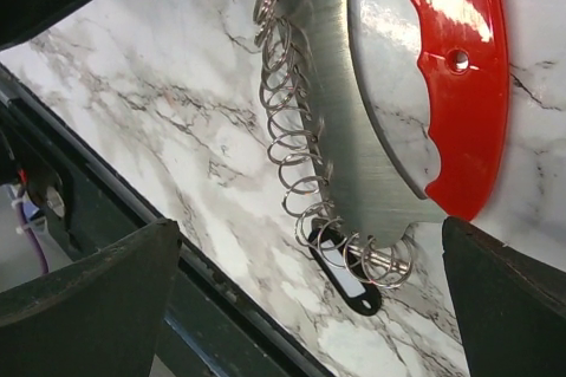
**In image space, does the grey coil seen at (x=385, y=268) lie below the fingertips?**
Yes

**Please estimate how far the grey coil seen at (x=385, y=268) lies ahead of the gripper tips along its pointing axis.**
About 1.7 centimetres

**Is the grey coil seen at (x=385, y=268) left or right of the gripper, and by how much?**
Right by 3.2 centimetres

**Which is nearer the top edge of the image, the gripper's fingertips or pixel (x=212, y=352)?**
The gripper's fingertips

